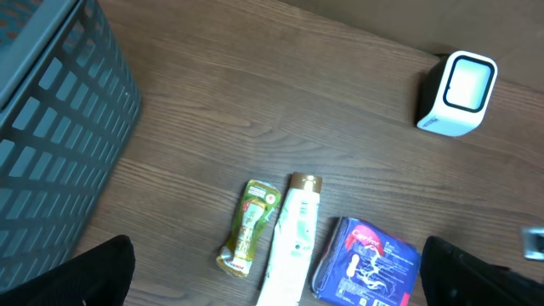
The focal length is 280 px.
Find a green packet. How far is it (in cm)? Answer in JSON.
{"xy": [261, 198], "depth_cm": 39.9}
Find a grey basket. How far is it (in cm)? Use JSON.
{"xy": [70, 98], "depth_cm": 25.3}
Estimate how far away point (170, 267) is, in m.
0.410
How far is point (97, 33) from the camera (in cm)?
26.2
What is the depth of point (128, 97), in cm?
36.7
